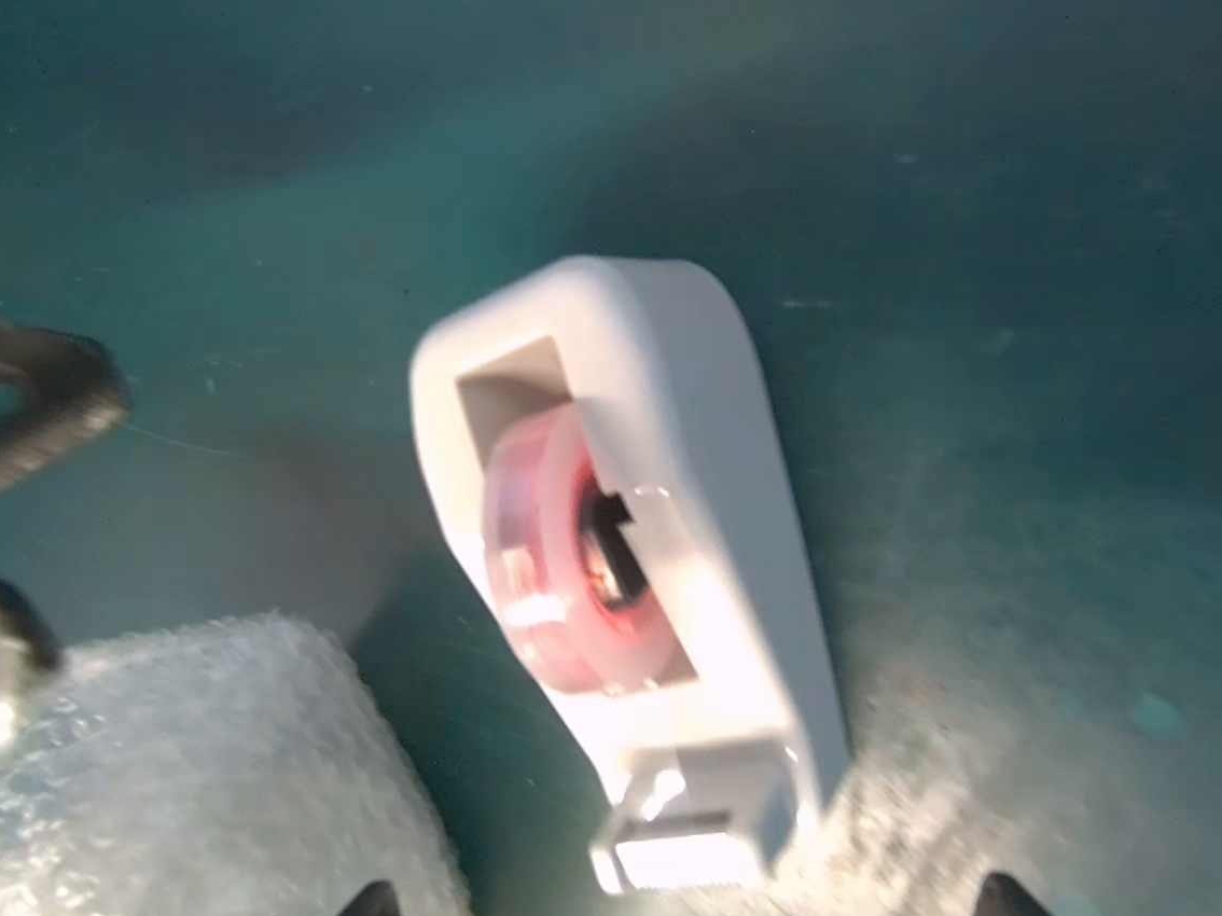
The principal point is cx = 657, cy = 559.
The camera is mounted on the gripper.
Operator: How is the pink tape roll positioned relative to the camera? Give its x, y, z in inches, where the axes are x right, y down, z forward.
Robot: [-0.5, 0.7, 5.3]
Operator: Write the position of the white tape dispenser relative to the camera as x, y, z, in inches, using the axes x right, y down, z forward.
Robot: [-0.5, -0.5, 5.2]
